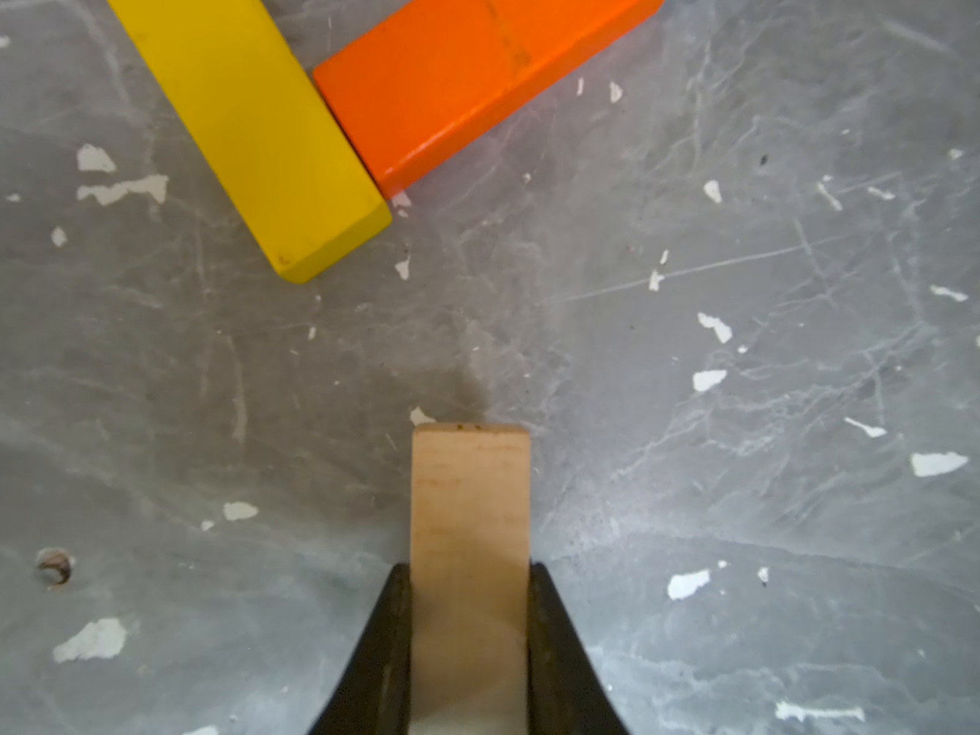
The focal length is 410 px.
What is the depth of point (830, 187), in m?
0.114
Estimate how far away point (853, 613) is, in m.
0.117
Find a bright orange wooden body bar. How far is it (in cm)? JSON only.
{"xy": [453, 62], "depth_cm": 9.6}
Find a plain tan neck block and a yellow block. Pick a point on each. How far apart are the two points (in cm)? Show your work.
Plain tan neck block: pixel (470, 460), depth ≈ 8.4 cm
Yellow block: pixel (233, 80), depth ≈ 9.5 cm
Gap in the image plane ≈ 9.6 cm
Depth gap = 9.5 - 8.4 = 1.1 cm
Distance = √(gap in the image plane² + depth gap²) = √(9.6² + 1.1²) = 9.7 cm
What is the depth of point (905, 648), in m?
0.118
